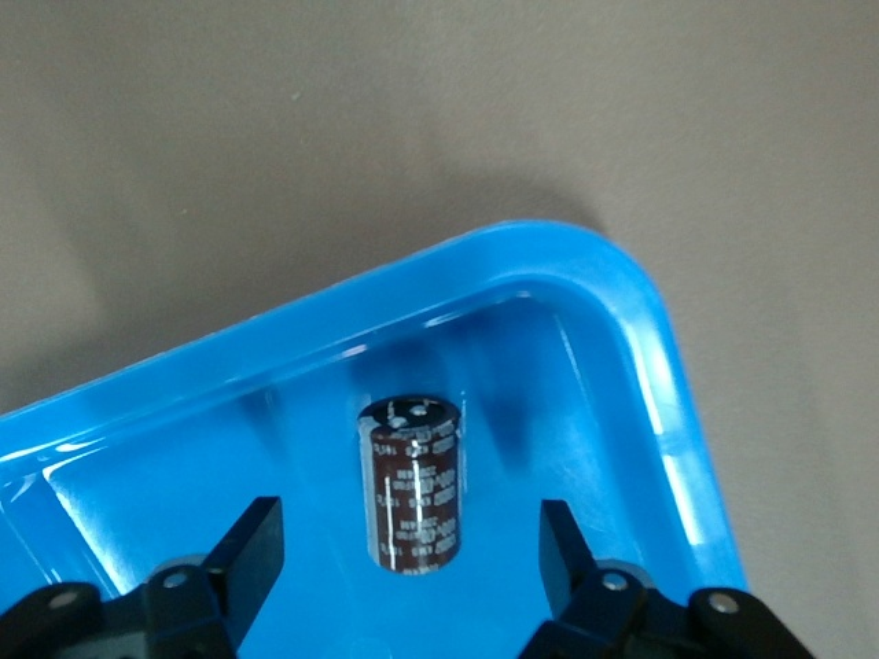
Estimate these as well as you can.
Work out how long the dark brown capacitor located at [411, 485] is. [cm] Tell me briefly.

Maybe 5.2cm.

Would the dark brown capacitor located at [411, 485] make it through a 5cm-wide passage?

yes

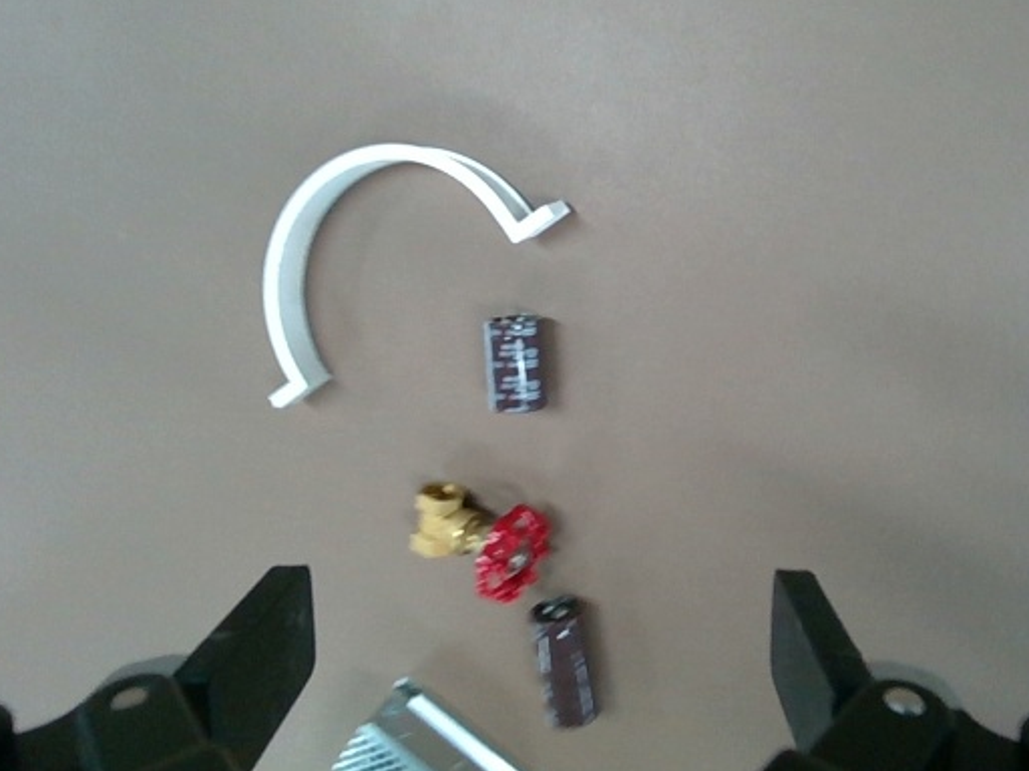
Work out how long the dark cylindrical capacitor located at [565, 661] is. [cm] Tell me briefly.

Maybe 6.8cm.

Would the dark cylindrical capacitor located at [565, 661] make it through a 4cm-wide passage?

yes

